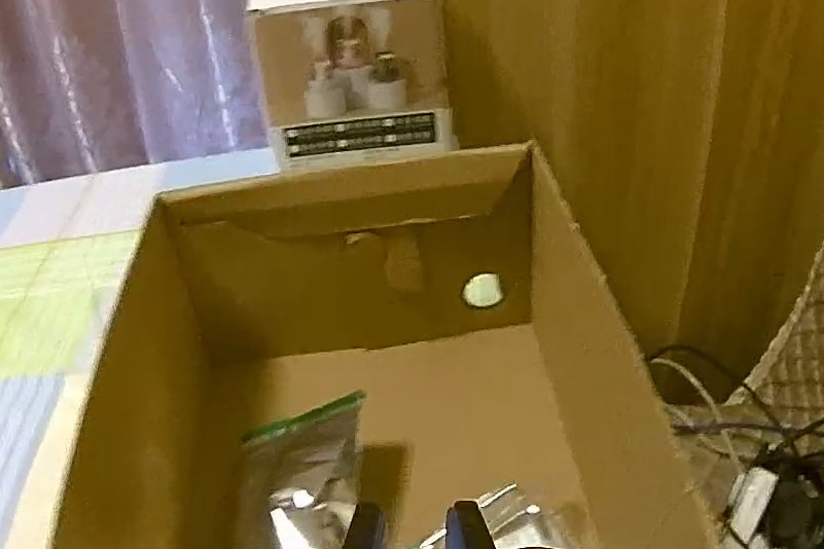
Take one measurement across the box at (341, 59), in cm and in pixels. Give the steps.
True size ~ 12.7 cm
Opposite edges: (259, 68), (443, 50)
Size in the image = sqrt((443 - 259)**2 + (68 - 50)**2) = 185 px
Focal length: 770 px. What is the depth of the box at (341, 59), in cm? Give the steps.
Distance from the camera = focal length * true size / size in the image = 770 * 12.7 / 185 = 52.9 cm
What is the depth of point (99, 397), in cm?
29.8
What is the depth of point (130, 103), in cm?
153.0
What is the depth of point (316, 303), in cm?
45.8
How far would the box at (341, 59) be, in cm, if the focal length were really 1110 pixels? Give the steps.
Distance from the camera = focal length * true size / size in the image = 1110 * 12.7 / 185 = 76.2 cm
